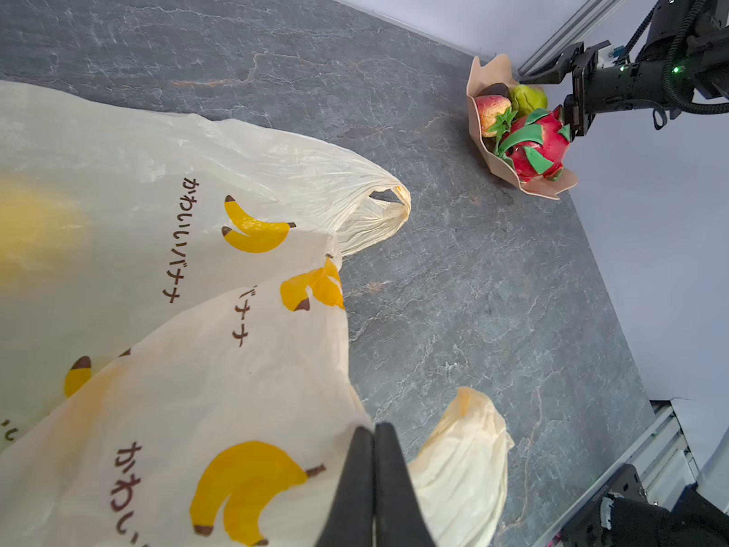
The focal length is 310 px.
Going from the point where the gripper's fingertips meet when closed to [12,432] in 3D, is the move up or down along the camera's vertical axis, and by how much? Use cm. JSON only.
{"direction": "down", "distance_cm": 3.4}

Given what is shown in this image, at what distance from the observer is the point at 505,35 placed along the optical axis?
0.628 metres

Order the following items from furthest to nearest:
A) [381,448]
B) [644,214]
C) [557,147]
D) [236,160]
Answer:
1. [644,214]
2. [557,147]
3. [236,160]
4. [381,448]

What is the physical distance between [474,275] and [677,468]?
51.9cm

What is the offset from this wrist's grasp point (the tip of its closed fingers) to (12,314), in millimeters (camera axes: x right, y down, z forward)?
(-218, -26, 97)

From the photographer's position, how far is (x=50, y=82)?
0.251m

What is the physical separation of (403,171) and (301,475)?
37.9 cm

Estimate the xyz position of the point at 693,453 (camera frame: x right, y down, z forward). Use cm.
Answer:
(61.5, 31.4, 57.4)

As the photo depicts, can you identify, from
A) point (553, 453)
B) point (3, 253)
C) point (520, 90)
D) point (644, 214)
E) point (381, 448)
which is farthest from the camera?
point (644, 214)

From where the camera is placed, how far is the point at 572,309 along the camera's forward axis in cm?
51.9

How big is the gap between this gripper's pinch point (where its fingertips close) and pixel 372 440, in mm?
8

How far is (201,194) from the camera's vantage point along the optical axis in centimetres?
25.7

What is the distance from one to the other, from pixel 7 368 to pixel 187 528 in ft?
0.580

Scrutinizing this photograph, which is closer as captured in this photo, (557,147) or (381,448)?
(381,448)

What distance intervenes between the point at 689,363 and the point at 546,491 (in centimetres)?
41.8

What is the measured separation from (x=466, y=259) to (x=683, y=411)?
54.7cm

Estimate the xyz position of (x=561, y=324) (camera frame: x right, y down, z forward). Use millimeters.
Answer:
(316, 76, 492)

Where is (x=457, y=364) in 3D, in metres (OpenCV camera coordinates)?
(0.112, 0.102, 0.369)

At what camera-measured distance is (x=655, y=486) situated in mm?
491

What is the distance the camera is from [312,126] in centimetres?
36.6

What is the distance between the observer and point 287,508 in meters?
0.096

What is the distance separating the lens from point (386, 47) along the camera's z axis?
1.577ft

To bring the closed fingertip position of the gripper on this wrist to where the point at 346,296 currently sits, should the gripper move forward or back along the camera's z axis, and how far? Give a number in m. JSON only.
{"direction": "forward", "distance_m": 0.229}

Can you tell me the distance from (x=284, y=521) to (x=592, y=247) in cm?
73.3

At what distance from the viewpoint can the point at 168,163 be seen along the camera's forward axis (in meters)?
0.256

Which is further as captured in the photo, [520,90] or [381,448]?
[520,90]
